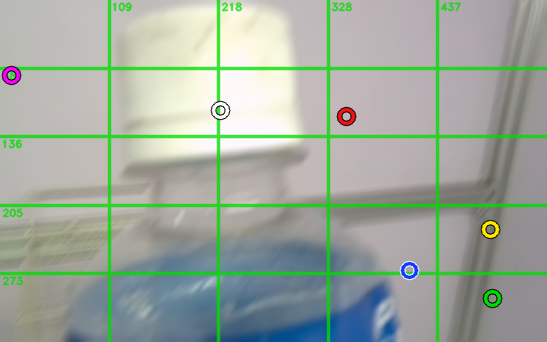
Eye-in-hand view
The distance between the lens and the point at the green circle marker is 774 millimetres.
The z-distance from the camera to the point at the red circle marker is 600 millimetres.
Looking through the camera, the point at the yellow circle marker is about 757 millimetres away.
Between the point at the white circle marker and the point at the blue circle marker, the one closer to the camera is the point at the white circle marker.
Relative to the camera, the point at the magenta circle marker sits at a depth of 415 millimetres.
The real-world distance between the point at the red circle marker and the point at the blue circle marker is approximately 286 millimetres.
